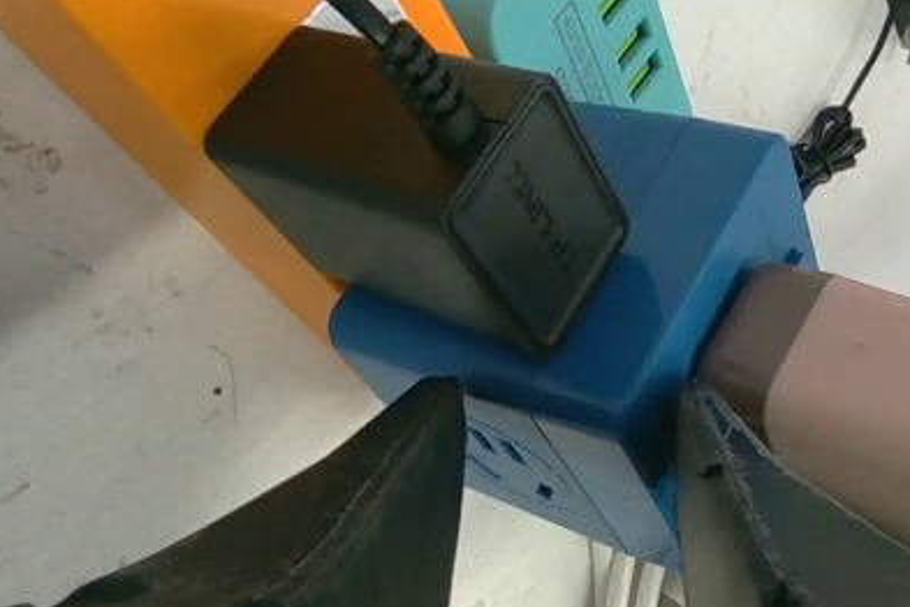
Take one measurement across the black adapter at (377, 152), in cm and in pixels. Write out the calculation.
True size ≈ 5.9 cm
Endpoints: (236, 97), (618, 246)
Size in the image = √((618 − 236)² + (246 − 97)²) = 410 px
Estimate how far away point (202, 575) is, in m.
0.076
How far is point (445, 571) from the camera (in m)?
0.132
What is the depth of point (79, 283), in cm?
16.5
